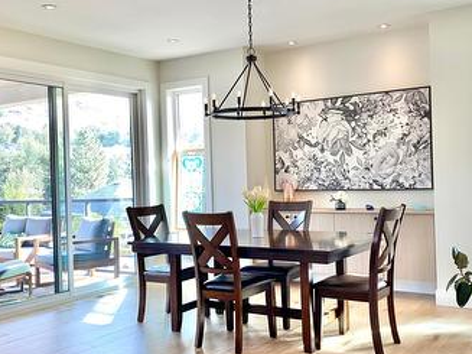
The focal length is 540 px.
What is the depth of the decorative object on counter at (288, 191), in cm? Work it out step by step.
Opposite edges: (287, 181), (288, 201)
Actual span ≈ 23.4 cm
Span in pixels = √((288 - 287)² + (201 - 181)²) = 20 px
Depth = focal length · actual span / span in pixels = 540 · 23.4 / 20 = 631.8 cm
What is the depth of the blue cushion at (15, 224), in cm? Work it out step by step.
Opposite edges: (2, 225), (26, 225)
Actual span ≈ 22.9 cm
Span in pixels = 26 - 2 = 24 px
Depth = focal length · actual span / span in pixels = 540 · 22.9 / 24 = 515.2 cm
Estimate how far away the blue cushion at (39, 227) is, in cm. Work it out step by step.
Opposite edges: (25, 225), (51, 225)
Actual span ≈ 25.9 cm
Span in pixels = 51 - 25 = 26 px
Depth = focal length · actual span / span in pixels = 540 · 25.9 / 26 = 537.9 cm
